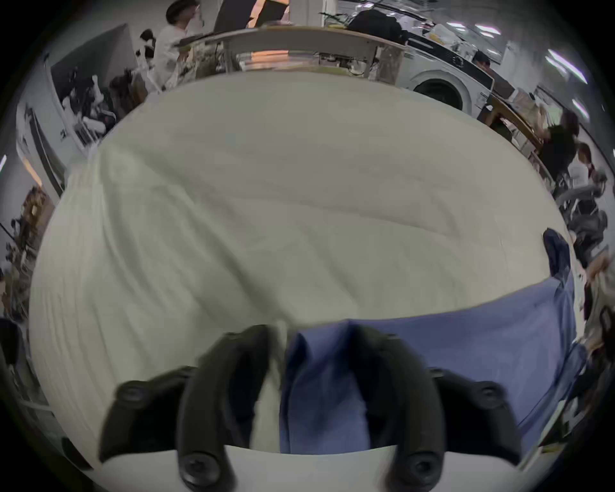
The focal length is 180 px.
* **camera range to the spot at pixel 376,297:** 114 millimetres.
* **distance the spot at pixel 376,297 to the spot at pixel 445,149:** 278 millimetres.
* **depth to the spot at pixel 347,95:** 281 millimetres.
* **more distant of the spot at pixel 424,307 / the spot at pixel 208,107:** The spot at pixel 208,107.
